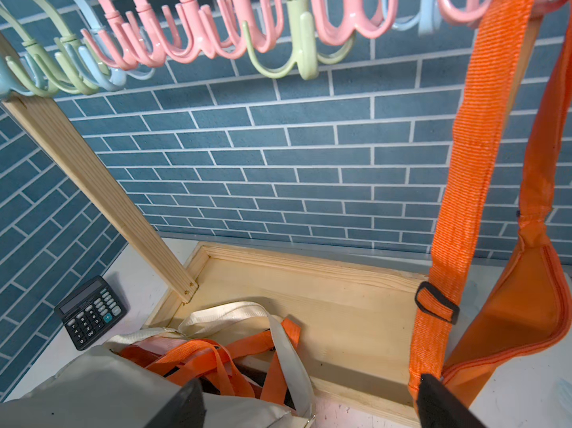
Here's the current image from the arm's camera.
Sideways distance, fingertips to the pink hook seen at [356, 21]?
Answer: 0.032 metres to the right or so.
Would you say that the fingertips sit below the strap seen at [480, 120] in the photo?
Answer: Yes.
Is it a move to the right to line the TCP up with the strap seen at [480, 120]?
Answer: yes
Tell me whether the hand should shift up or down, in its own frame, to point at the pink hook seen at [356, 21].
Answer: The gripper should go up.
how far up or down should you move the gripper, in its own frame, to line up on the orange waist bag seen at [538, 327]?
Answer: Shift 0.125 metres down.
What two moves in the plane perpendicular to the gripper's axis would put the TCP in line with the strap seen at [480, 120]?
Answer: It's 0.086 metres to the right and 0.076 metres up in the gripper's frame.
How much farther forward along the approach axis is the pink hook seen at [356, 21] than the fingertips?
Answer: About 0.149 metres.
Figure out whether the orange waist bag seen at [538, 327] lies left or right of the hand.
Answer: Easy: right.
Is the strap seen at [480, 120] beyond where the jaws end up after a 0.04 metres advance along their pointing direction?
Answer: yes
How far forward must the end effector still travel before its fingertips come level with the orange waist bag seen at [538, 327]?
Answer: About 0.156 metres, forward only.
